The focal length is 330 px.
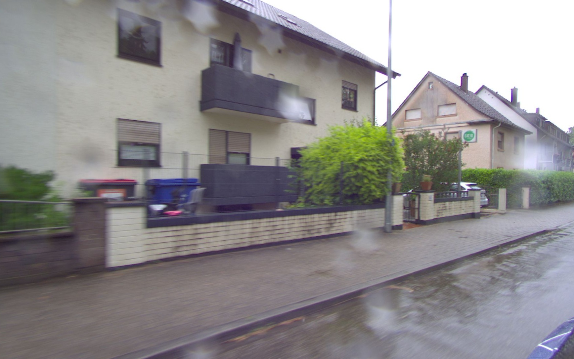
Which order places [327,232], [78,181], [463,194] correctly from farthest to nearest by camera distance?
[463,194]
[78,181]
[327,232]

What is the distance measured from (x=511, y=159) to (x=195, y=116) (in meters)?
30.4

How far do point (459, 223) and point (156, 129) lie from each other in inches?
404

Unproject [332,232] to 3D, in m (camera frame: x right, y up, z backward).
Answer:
(1.08, -1.22, -7.95)

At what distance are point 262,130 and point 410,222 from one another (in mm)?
6000

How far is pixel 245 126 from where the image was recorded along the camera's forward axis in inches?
467

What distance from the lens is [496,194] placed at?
1908cm

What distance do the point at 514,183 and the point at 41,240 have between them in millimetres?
21064

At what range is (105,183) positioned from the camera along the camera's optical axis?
26.7 feet

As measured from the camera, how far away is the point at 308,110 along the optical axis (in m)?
15.1

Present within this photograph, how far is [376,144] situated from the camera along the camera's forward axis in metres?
8.83

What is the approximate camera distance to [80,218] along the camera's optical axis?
4520 mm

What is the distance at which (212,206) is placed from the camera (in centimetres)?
1101

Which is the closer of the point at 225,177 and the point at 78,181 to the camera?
the point at 78,181

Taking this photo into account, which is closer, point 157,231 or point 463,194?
point 157,231

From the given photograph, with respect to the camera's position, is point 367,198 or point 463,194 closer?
point 367,198

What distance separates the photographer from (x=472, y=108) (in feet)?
92.1

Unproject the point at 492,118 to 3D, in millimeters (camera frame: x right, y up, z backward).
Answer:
(16171, 4639, -26609)

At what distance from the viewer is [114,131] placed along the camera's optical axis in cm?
897

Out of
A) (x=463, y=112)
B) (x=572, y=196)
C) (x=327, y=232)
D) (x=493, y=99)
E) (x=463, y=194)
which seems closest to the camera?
(x=327, y=232)

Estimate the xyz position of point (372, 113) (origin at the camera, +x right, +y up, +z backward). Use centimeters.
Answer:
(435, 322, -1705)

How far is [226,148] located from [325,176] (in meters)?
4.11

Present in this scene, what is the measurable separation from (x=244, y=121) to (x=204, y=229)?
6.59 m
